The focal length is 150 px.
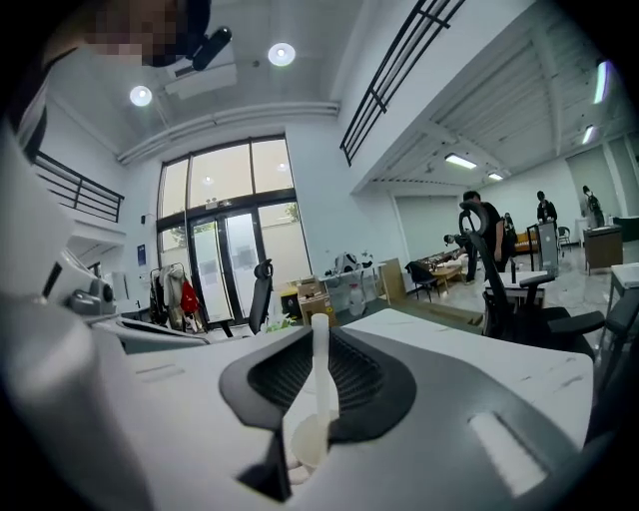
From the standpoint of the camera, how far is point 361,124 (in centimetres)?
225.1

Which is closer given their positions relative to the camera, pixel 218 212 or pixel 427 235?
pixel 218 212

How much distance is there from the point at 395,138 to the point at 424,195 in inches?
105.00

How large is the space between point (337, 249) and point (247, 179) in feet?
8.38

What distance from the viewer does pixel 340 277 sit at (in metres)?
2.51

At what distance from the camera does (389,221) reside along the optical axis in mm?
3210

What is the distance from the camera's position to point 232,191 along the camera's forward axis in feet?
9.55

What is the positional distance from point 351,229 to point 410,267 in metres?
1.50

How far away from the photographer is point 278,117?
9.329ft

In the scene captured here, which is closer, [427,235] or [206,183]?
[206,183]

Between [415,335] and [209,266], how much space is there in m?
3.55

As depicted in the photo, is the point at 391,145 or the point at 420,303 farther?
the point at 420,303

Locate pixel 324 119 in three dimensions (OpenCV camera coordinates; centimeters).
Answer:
(9.3, -352.9, 318.9)

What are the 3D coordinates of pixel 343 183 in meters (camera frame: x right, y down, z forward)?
(0.495, -1.545, 3.118)

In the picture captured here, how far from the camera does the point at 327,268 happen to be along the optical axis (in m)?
2.94

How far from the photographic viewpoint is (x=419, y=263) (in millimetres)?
2928

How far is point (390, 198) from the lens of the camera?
327.7cm

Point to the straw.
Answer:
(319, 334)
